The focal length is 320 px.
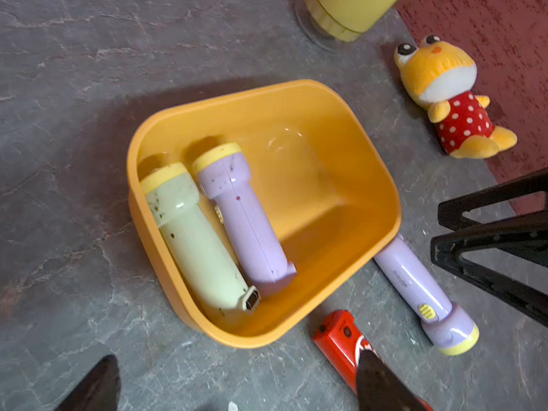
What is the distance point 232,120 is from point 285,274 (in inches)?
5.27

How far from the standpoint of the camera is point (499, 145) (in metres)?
0.524

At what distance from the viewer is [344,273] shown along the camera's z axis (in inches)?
10.23

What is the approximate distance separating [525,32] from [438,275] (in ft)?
1.493

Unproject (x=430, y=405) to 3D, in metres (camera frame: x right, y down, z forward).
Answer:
(0.154, 0.186, 0.356)

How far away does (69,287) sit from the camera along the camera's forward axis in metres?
0.210

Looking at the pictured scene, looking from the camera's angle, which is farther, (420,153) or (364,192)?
(420,153)

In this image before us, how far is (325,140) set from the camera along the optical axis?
1.194 ft

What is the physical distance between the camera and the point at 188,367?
0.237m

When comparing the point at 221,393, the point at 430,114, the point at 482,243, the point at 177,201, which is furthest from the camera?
the point at 430,114

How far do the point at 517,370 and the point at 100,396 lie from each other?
0.533m

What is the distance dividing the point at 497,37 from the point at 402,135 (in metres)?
0.303

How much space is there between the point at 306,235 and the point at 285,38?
0.877 ft

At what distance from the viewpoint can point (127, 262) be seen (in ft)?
0.775

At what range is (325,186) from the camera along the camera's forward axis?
375mm

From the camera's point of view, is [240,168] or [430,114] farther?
[430,114]

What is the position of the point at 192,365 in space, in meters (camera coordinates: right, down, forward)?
(-0.061, 0.109, 0.240)

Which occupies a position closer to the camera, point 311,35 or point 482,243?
point 482,243

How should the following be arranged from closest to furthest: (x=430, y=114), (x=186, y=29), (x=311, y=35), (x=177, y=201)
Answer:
(x=177, y=201), (x=186, y=29), (x=311, y=35), (x=430, y=114)

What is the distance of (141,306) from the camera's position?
23.2 centimetres

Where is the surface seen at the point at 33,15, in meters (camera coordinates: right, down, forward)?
(-0.213, -0.158, 0.255)

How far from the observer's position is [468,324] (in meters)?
0.357

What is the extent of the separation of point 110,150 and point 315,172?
218mm
